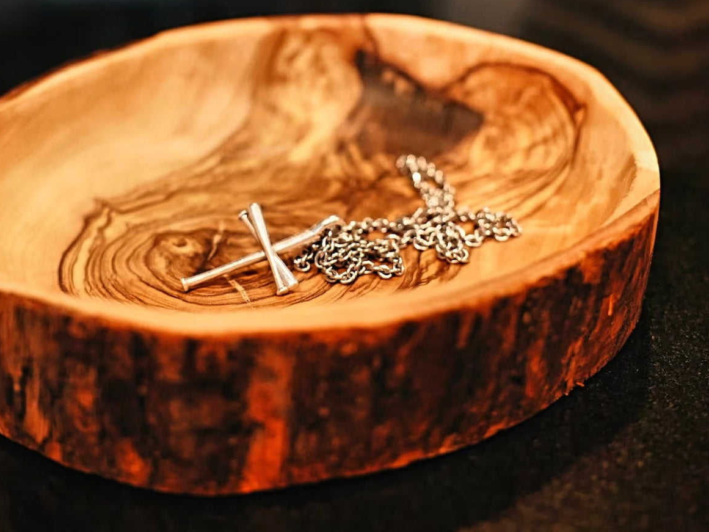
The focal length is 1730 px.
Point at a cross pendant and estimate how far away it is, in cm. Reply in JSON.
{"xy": [266, 250], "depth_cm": 37.3}
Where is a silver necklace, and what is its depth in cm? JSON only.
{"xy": [375, 236], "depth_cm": 39.5}
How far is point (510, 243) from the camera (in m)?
0.384
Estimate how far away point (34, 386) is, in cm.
32.4
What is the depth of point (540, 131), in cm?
41.5
